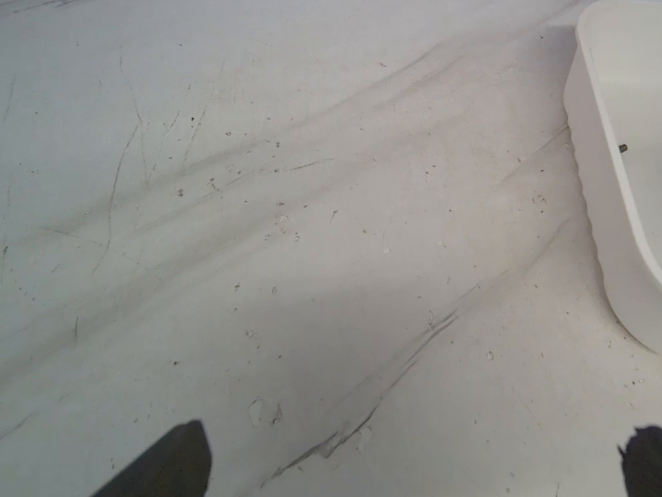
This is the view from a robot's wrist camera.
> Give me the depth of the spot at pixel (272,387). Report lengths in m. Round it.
0.24 meters
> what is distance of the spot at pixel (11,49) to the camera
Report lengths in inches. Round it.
15 inches
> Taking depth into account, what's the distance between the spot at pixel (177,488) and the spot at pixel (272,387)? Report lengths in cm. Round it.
15 centimeters
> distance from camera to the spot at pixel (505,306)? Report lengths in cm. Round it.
25 centimeters
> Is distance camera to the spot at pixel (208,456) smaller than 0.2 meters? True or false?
true
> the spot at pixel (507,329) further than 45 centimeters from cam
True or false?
false
